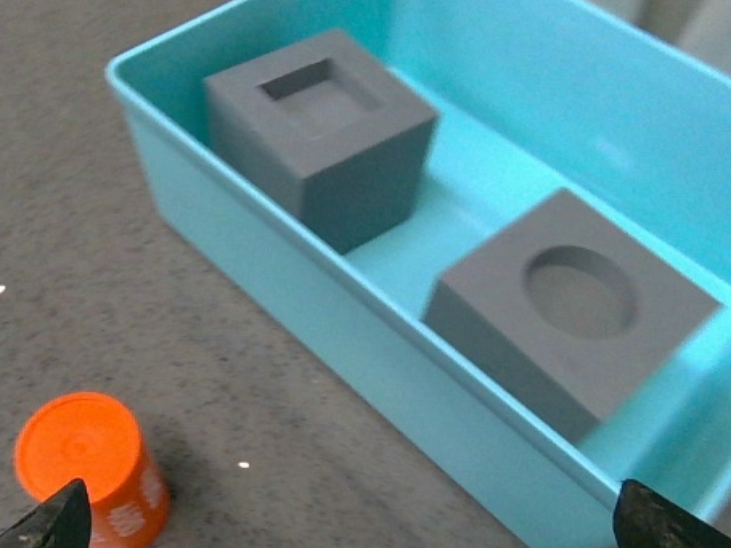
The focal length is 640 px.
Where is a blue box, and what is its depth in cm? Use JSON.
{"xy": [553, 97], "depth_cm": 40.0}
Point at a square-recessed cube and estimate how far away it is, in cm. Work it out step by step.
Location: (310, 118)
Opposite edges: (246, 62), (412, 207)
Apparent size = √((412 - 246)² + (207 - 62)²) = 220 px
Actual size ≈ 12.6 cm
Depth = focal length · actual size / apparent size = 640 · 12.6 / 220 = 36.7 cm
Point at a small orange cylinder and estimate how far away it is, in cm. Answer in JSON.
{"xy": [85, 436], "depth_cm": 23.8}
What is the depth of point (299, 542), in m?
0.298
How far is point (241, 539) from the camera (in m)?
0.298
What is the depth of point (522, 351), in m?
0.259
